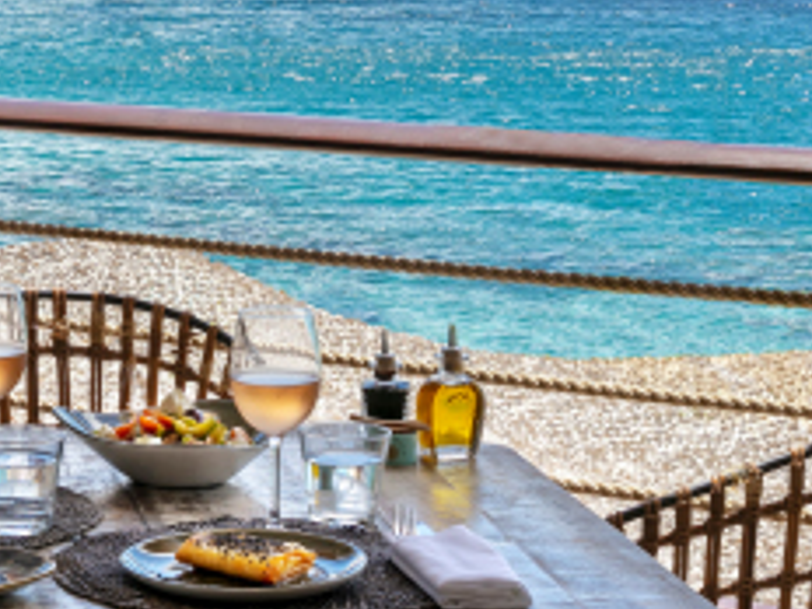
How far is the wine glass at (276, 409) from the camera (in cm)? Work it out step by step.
Edge pixels: (274, 305), (274, 517)
Real size: about 19.5 cm
Apparent size = 517 - 305 = 212 px
Focal length: about 1850 px
Depth = focal length * real size / apparent size = 1850 * 19.5 / 212 = 170.2 cm
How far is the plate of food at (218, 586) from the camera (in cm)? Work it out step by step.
Edge pixels: (120, 561), (369, 561)
Real size: about 19.7 cm
Apparent size = 369 - 120 = 249 px
Depth = focal length * real size / apparent size = 1850 * 19.7 / 249 = 146.4 cm
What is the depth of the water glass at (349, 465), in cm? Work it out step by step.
Edge pixels: (345, 421), (345, 521)
Real size: about 9.1 cm
Apparent size = 521 - 421 = 100 px
Depth = focal length * real size / apparent size = 1850 * 9.1 / 100 = 168.3 cm
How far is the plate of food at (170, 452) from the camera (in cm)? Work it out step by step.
Edge pixels: (55, 410), (266, 452)
Real size: about 20.6 cm
Apparent size = sqrt((266 - 55)^2 + (452 - 410)^2) = 215 px
Depth = focal length * real size / apparent size = 1850 * 20.6 / 215 = 177.3 cm
